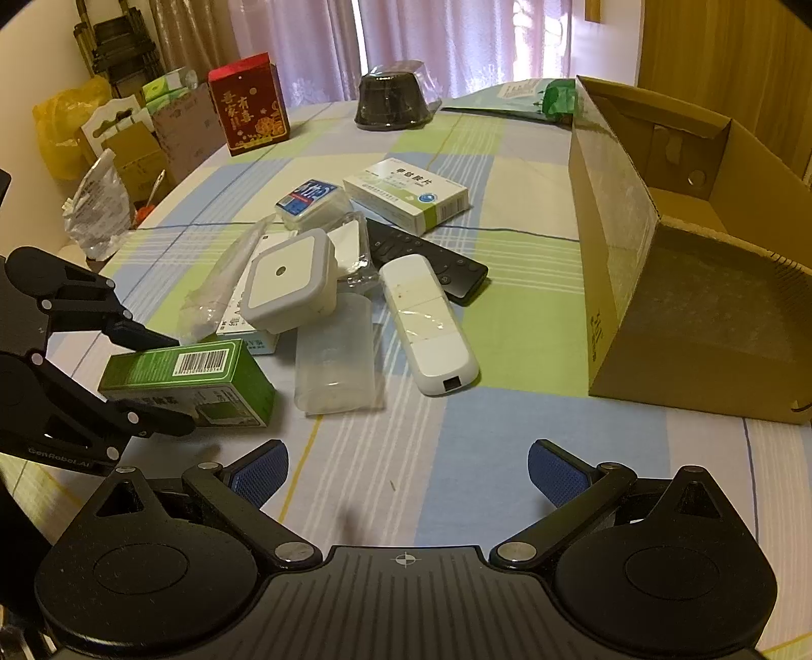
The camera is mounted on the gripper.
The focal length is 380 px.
Input: Suppose a fan blew on the cardboard box seen at (215,381) from the side that faces the centre of the picture. Which way would it get pushed, right or left?
[A] left [B] right
Output: [A]
Input: Would pulling the cardboard box seen at (215,381) to the left bring it closer to the centre of the photo?
[A] no [B] yes
Output: [A]
